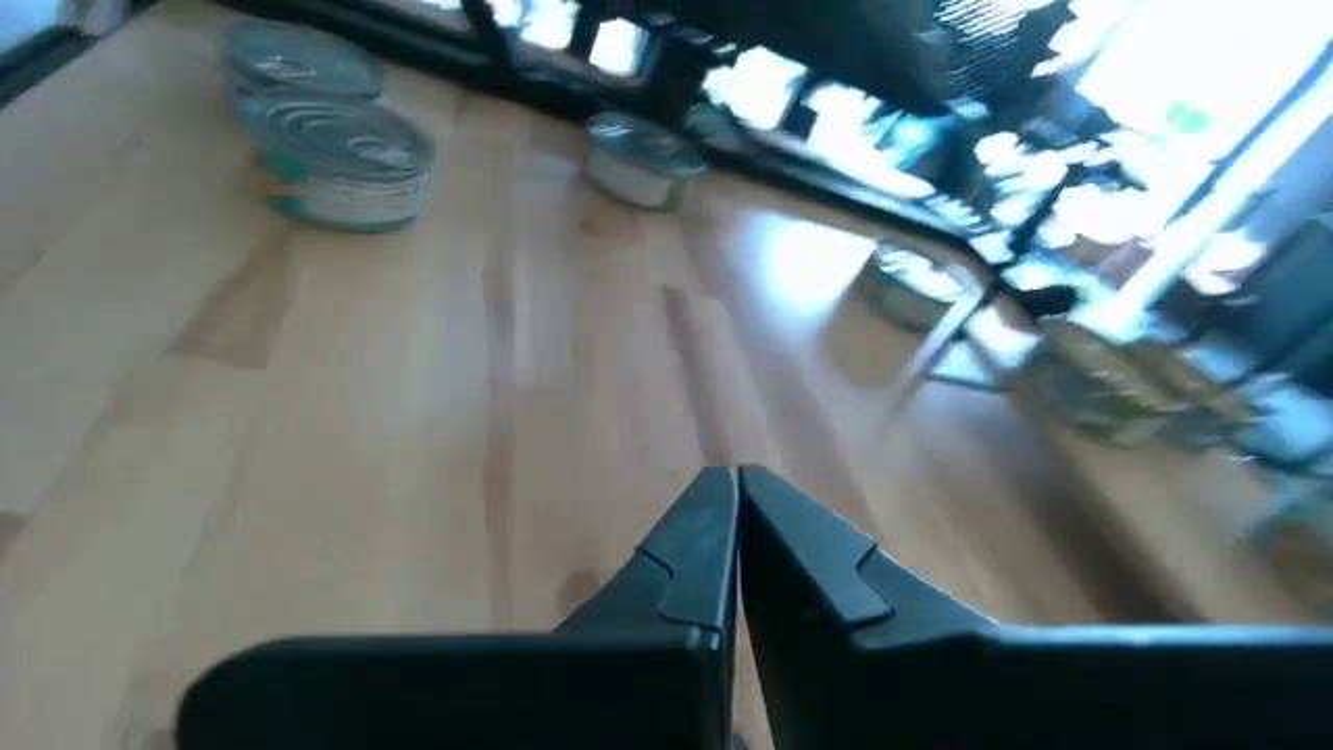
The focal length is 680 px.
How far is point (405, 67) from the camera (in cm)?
51.9
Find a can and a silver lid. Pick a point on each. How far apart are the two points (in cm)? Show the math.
Can: pixel (646, 165), depth: about 47.8 cm
Silver lid: pixel (621, 134), depth: about 50.1 cm
Difference in the image plane: about 3.6 cm
Depth difference = 50.1 - 47.8 = 2.3 cm
Distance = sqrt(difference in the image plane^2 + depth difference^2) = sqrt(3.6^2 + 2.3^2) = 4.3 cm
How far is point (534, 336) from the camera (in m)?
0.332
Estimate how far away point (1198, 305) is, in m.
3.751
